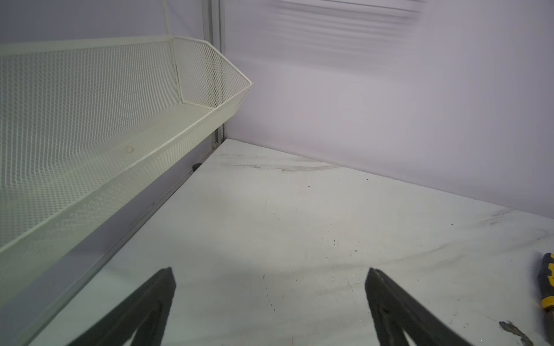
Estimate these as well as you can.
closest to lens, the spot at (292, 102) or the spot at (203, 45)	spot at (203, 45)
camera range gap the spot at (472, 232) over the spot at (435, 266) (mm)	62
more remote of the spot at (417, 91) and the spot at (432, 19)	spot at (417, 91)
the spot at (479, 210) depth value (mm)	418
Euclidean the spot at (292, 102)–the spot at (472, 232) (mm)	438
